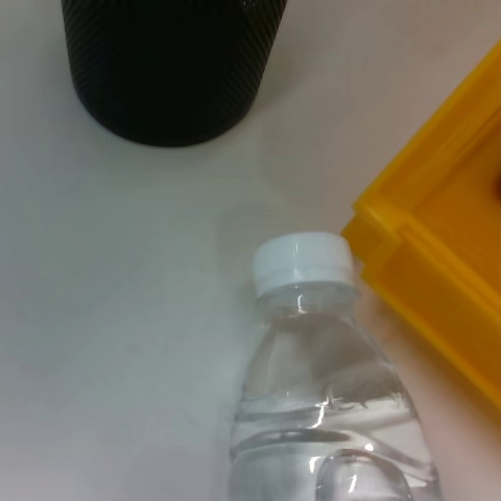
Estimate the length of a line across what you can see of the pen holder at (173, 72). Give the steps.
Real size ≈ 7.2 cm
Edges: (71, 73), (263, 73)
Apparent size = 263 − 71 = 192 px
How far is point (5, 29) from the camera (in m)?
0.264
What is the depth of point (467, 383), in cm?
22.6
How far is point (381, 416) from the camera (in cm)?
18.2
